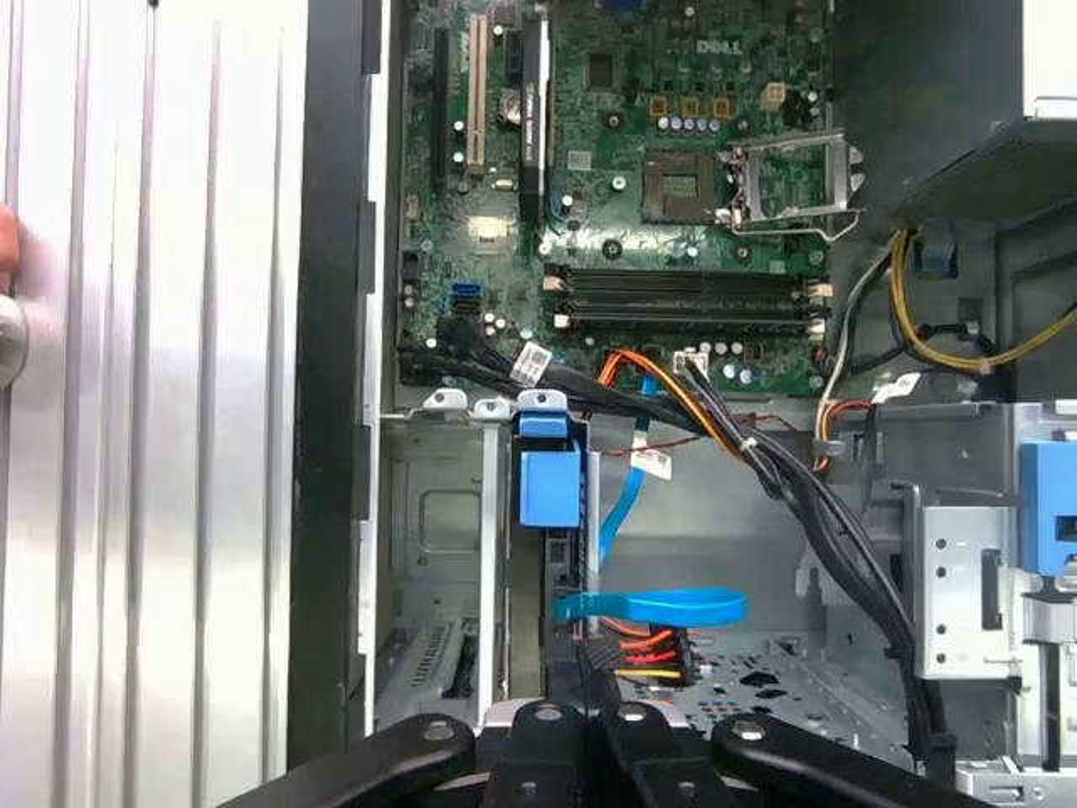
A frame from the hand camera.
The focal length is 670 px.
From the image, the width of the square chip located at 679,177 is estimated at 1.6 in.
